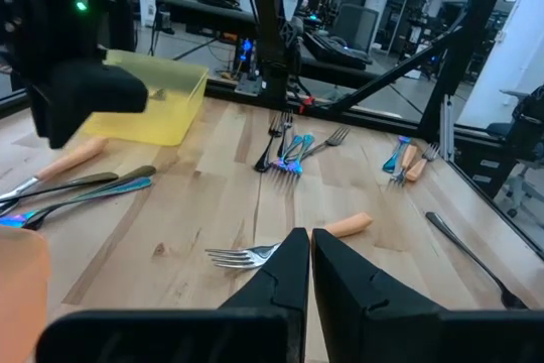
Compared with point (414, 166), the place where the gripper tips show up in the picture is lower.
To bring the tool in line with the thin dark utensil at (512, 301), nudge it right.
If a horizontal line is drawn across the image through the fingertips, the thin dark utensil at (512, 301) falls below it.
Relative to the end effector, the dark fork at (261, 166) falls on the left.
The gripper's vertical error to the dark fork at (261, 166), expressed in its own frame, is 0.081 m down.
